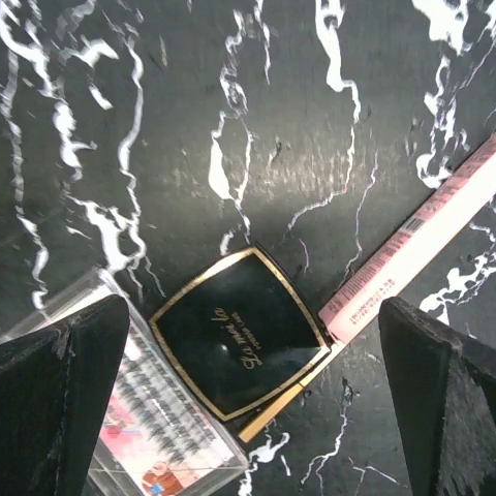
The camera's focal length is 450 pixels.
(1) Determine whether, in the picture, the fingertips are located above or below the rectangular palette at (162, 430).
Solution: above
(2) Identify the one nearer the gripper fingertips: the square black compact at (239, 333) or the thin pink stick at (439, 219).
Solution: square black compact
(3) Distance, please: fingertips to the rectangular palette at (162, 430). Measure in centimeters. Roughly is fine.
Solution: 11
